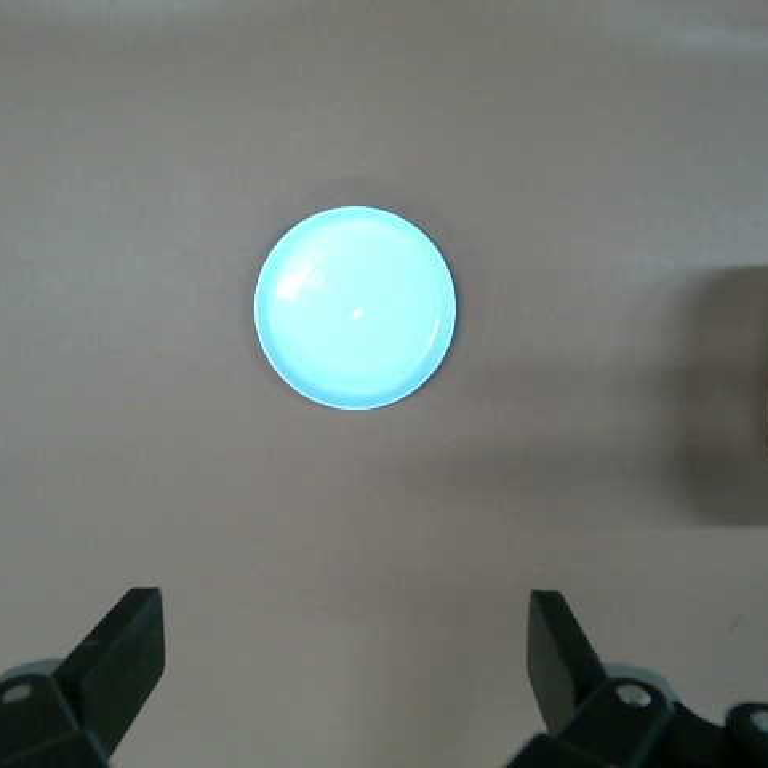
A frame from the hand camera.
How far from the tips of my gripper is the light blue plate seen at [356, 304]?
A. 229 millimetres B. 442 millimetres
B
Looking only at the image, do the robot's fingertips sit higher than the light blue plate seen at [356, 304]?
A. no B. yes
A
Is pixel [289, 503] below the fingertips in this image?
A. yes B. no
B
